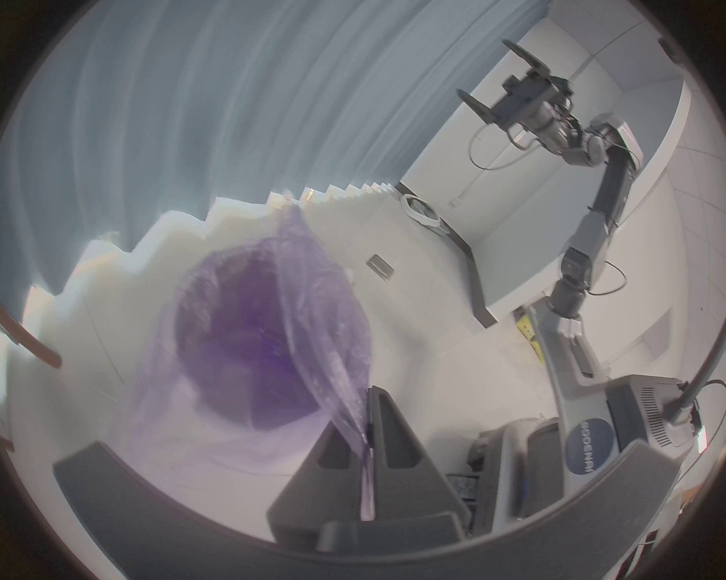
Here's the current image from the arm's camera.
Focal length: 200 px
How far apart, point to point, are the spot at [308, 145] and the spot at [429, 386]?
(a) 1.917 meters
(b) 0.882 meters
(b)

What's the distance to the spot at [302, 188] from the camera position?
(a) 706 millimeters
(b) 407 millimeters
(a)

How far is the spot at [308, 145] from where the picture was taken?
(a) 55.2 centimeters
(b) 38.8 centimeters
(a)

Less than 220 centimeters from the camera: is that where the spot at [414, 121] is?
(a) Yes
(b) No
(a)

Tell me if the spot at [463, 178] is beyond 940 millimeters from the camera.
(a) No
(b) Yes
(b)

